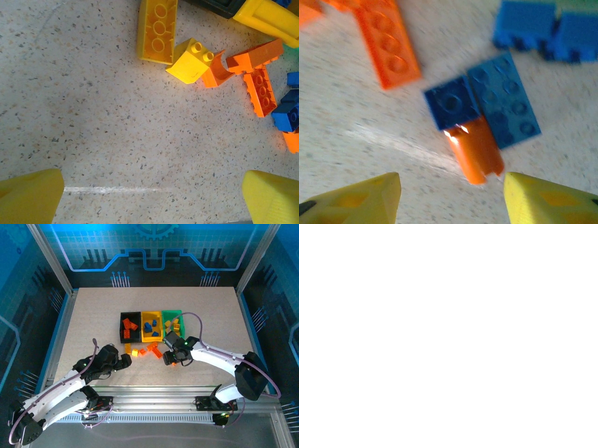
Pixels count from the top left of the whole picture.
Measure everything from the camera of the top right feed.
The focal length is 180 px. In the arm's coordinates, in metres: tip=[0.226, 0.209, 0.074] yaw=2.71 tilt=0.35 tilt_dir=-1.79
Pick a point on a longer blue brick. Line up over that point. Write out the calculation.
Longer blue brick: pixel (504, 107)
Spot straight below the gripper: (455, 156)
Offset right in the image ~ 0.034 m
Offset up in the image ~ 0.034 m
Image right, in the arm's axes = (cos(yaw), sin(yaw)) = (cos(2.71), sin(2.71)) = (-0.908, 0.418)
Image up, in the arm's axes = (-sin(yaw), cos(yaw)) = (-0.418, -0.908)
Move = offset right * image right + offset up * image up = 0.034 * (-0.908, 0.418) + 0.034 * (-0.418, -0.908) = (-0.045, -0.017) m
Target = tip + move = (0.226, 0.209) + (-0.045, -0.017) = (0.181, 0.192) m
Distance to move = sqrt((-0.045)**2 + (-0.017)**2) = 0.048 m
Lined up to begin with (within 0.02 m)? 0.048 >= 0.02, so no
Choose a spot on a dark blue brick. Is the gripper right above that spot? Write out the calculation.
Dark blue brick: pixel (452, 106)
Spot straight below the gripper: (455, 156)
Offset right in the image ~ -0.002 m
Offset up in the image ~ 0.035 m
Image right, in the arm's axes = (cos(yaw), sin(yaw)) = (cos(2.71), sin(2.71)) = (-0.908, 0.418)
Image up, in the arm's axes = (-sin(yaw), cos(yaw)) = (-0.418, -0.908)
Move = offset right * image right + offset up * image up = -0.002 * (-0.908, 0.418) + 0.035 * (-0.418, -0.908) = (-0.013, -0.033) m
Target = tip + move = (0.226, 0.209) + (-0.013, -0.033) = (0.213, 0.176) m
Distance to move = sqrt((-0.013)**2 + (-0.033)**2) = 0.035 m
Lined up (within 0.02 m)? 0.035 >= 0.02, so no
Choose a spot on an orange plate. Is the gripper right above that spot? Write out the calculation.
Orange plate: pixel (388, 44)
Spot straight below the gripper: (455, 156)
Offset right in the image ~ -0.050 m
Offset up in the image ~ 0.080 m
Image right, in the arm's axes = (cos(yaw), sin(yaw)) = (cos(2.71), sin(2.71)) = (-0.908, 0.418)
Image up, in the arm's axes = (-sin(yaw), cos(yaw)) = (-0.418, -0.908)
Move = offset right * image right + offset up * image up = -0.050 * (-0.908, 0.418) + 0.080 * (-0.418, -0.908) = (0.012, -0.094) m
Target = tip + move = (0.226, 0.209) + (0.012, -0.094) = (0.238, 0.115) m
Distance to move = sqrt(0.012**2 + (-0.094)**2) = 0.095 m
Lined up (within 0.02 m)? 0.095 >= 0.02, so no
